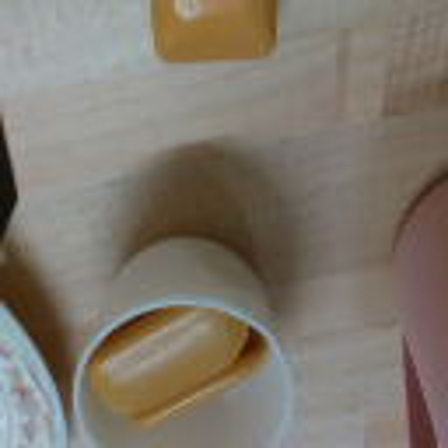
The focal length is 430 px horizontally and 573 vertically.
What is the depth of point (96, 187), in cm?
20.5
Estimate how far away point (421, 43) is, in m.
0.18
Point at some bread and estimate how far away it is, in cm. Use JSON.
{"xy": [211, 26], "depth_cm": 14.8}
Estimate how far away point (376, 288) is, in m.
0.25
